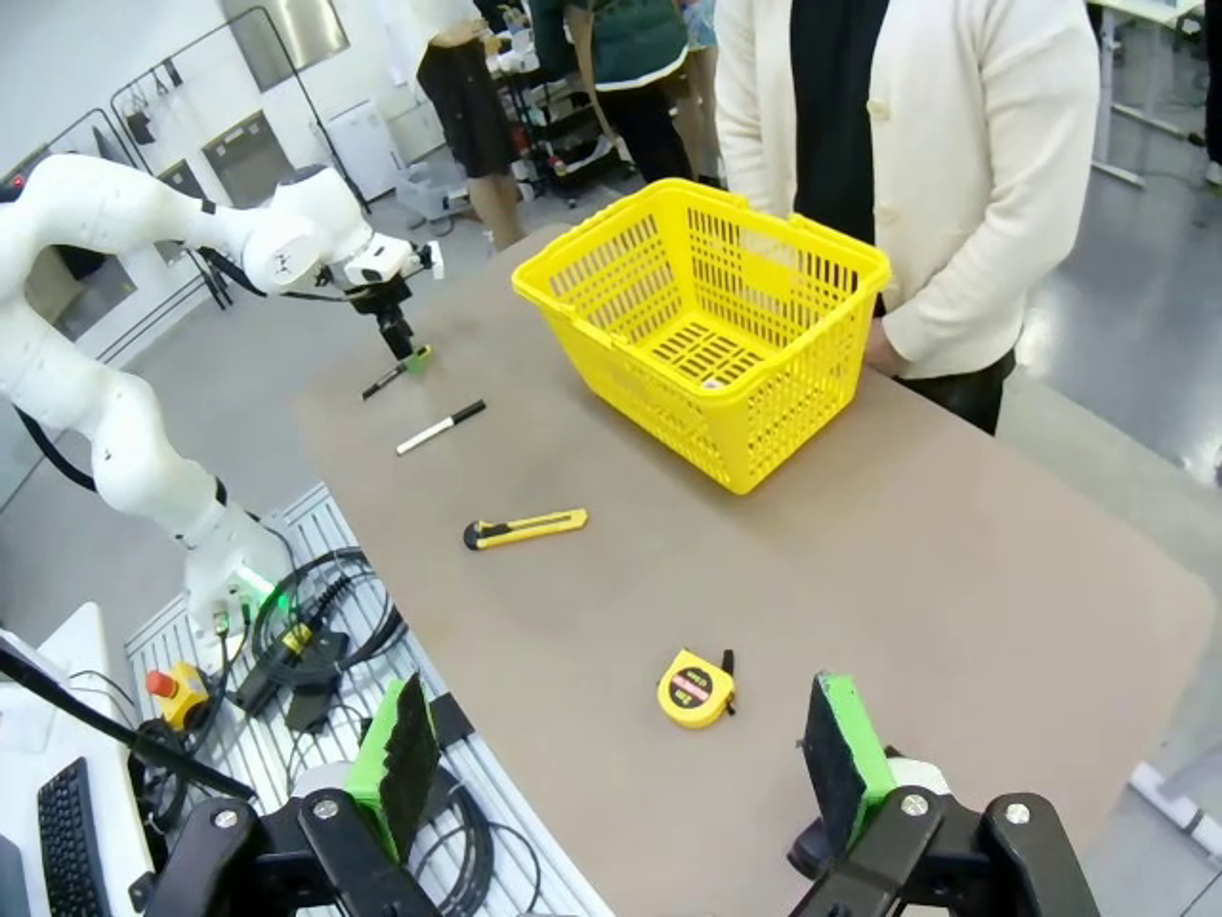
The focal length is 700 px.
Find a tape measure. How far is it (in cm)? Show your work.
Pixel: (692, 690)
Endpoints: (661, 676), (730, 711)
Size in the image = √((730 − 661)² + (711 − 676)²) = 77 px
Real size ≈ 6.7 cm
Depth = focal length × real size ÷ size in the image = 700 × 6.7 ÷ 77 = 60.9 cm
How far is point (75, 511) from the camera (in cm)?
275.3
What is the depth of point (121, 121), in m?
2.869
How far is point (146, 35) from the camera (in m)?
2.691
